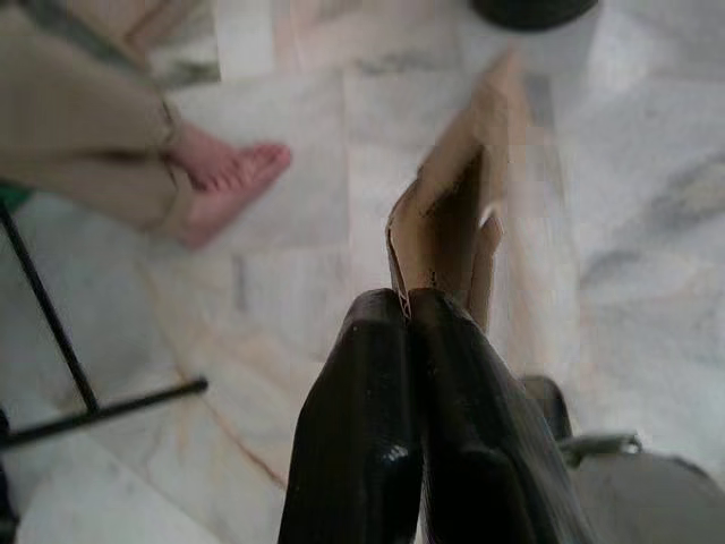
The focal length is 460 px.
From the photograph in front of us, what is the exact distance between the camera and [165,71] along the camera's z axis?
88.4 cm

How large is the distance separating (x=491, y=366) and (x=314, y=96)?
32.09 inches

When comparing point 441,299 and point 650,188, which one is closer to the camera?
point 441,299

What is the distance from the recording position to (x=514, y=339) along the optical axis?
658mm

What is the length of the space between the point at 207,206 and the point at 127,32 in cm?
36.2

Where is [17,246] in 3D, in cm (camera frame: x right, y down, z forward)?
(-52.1, -3.6, 69.3)

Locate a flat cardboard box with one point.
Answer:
(453, 217)

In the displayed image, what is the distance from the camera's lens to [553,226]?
0.677 metres

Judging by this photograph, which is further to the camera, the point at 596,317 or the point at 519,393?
the point at 596,317

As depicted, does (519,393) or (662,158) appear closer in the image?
(519,393)

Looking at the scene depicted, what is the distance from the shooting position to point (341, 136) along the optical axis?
0.783 m

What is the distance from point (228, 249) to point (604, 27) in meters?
0.711

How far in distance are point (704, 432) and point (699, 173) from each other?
0.352 meters

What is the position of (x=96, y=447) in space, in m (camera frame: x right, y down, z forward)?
(-0.490, 0.322, 0.843)

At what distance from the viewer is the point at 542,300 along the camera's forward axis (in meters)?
0.659

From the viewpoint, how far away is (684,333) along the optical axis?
24.14 inches

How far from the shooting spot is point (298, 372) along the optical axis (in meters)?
0.754

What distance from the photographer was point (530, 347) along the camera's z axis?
0.652m
